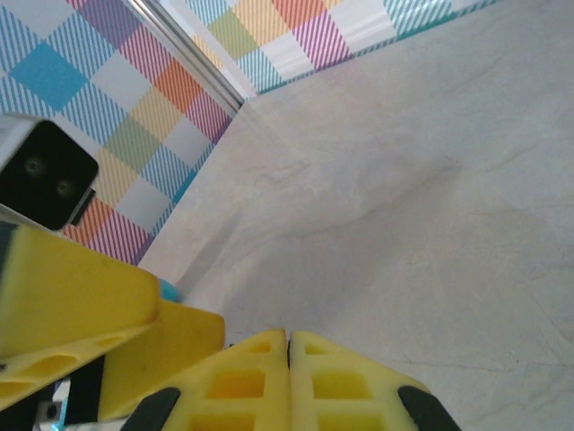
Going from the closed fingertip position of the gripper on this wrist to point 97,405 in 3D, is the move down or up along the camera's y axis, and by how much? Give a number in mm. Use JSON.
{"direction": "down", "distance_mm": 44}

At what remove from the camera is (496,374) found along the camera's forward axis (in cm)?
21.2

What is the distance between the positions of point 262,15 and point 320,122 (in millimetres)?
267

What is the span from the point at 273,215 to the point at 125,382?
327mm

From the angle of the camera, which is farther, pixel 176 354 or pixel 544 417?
pixel 544 417

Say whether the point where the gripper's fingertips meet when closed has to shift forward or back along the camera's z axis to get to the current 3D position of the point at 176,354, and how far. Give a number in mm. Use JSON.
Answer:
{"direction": "forward", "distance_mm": 58}

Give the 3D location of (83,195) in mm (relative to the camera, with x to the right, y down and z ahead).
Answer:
(-102, -11, 179)

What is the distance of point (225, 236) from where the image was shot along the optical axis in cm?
50.6

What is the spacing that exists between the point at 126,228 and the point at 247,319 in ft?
1.41

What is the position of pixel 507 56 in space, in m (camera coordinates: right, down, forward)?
(0.235, -0.168, 0.366)

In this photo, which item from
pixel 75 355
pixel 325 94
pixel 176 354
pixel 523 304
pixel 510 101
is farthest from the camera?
pixel 325 94

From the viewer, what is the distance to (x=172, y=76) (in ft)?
2.52

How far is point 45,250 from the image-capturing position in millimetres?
86

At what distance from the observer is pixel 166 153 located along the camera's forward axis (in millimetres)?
757

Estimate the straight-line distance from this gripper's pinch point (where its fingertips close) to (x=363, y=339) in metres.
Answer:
0.21

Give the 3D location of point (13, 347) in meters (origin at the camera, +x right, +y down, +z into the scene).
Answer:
(-0.058, 0.028, 0.075)

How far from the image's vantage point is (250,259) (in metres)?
0.44

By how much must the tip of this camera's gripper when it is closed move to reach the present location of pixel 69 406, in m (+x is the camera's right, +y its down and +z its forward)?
(-0.092, 0.045, 0.055)

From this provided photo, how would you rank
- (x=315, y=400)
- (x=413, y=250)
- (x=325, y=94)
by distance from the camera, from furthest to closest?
(x=325, y=94) → (x=413, y=250) → (x=315, y=400)

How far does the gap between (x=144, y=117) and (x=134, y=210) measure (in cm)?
19.4

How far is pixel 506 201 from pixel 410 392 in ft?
0.86

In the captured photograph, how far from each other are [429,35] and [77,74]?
60.1 centimetres

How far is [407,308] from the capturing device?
10.71 inches

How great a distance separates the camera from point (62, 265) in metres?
0.09

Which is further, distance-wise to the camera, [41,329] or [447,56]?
[447,56]

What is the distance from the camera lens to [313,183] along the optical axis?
0.45 metres

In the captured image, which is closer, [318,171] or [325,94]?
[318,171]
